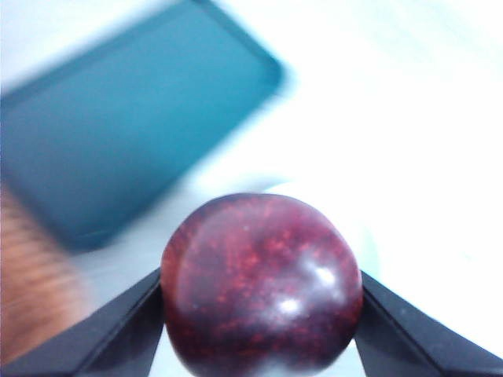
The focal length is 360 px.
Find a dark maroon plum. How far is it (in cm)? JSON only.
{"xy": [261, 279], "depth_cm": 8.4}
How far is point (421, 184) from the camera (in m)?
0.371
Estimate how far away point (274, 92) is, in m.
0.369
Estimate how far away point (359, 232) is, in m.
0.335
